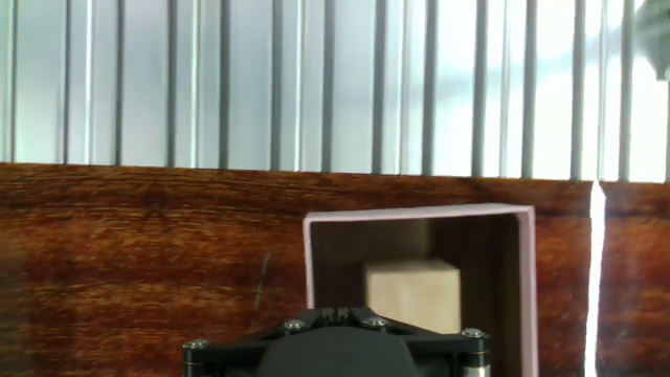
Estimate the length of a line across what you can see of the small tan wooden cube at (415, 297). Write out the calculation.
Actual size ≈ 6.2 cm
Opposite edges: (366, 297), (460, 297)
Size in the image = 460 − 366 = 94 px
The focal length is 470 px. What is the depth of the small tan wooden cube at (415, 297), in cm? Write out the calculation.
Distance = focal length × actual size / size in the image = 470 × 6.2 / 94 = 31.0 cm
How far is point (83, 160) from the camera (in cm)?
36.4
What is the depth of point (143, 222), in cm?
36.6
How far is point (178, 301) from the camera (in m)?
0.37
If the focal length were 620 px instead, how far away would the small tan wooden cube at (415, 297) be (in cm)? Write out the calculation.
Distance = focal length × actual size / size in the image = 620 × 6.2 / 94 = 40.9 cm
